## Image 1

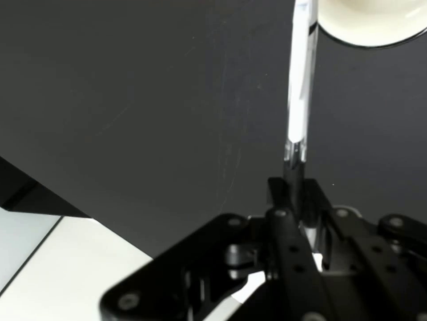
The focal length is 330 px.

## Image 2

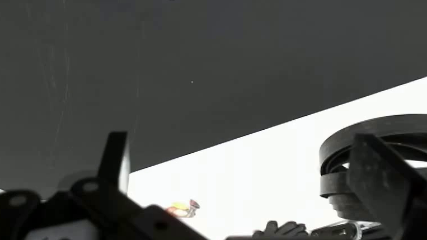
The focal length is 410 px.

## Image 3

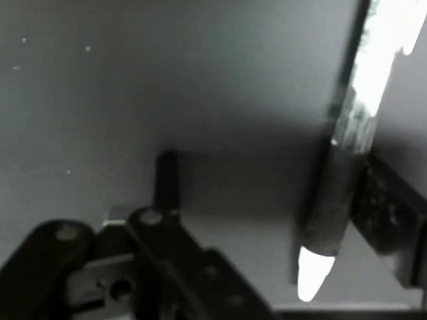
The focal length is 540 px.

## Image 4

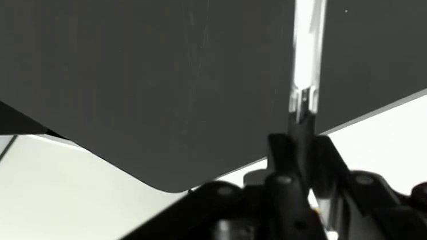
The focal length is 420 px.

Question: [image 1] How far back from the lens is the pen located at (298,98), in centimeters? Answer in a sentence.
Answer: Looking through the camera, the pen located at (298,98) is about 14.3 centimeters away.

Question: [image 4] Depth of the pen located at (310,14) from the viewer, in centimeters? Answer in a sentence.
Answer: The depth of the pen located at (310,14) is 14.2 centimeters.

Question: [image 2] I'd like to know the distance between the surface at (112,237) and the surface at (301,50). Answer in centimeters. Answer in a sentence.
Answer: The estimated distance from the surface at (301,50) to the surface at (112,237) is 33.6 centimeters.

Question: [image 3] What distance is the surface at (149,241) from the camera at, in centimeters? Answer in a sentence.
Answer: The surface at (149,241) is at a depth of 11.5 centimeters.

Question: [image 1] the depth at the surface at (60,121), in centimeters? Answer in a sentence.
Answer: The estimated depth of the surface at (60,121) from the camera is 55.5 centimeters.

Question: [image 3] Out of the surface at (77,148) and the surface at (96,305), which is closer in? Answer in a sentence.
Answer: Of the surface at (77,148) and the surface at (96,305), nearest the camera position is the surface at (96,305).

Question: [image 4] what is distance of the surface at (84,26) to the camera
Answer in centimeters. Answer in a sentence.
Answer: The estimated depth of the surface at (84,26) from the camera is 51.9 centimeters.

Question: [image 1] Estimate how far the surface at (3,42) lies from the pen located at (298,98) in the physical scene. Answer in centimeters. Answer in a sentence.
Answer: As the crow flies, the pen located at (298,98) to the surface at (3,42) is 48.1 centimeters.

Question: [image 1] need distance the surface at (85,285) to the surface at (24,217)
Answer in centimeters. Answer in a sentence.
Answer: A straight line from the surface at (85,285) to the surface at (24,217) would be 37.1 centimeters long.

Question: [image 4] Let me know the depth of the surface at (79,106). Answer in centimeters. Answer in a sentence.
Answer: The picture puts the surface at (79,106) at a depth of 67.6 centimeters.

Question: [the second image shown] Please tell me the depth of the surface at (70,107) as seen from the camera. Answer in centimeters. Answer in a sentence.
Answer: The depth at the surface at (70,107) is 50.6 centimeters.

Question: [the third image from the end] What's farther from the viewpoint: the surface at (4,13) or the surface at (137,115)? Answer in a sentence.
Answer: Of the surface at (4,13) and the surface at (137,115), the camera is farther from the surface at (137,115).

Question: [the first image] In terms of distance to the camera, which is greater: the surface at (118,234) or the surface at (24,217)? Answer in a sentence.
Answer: Depth comparison of the surface at (118,234) and the surface at (24,217): the farther is the surface at (24,217).

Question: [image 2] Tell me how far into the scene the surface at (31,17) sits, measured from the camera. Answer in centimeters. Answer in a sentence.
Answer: From where the picture was taken, the surface at (31,17) is about 36.9 centimeters away.

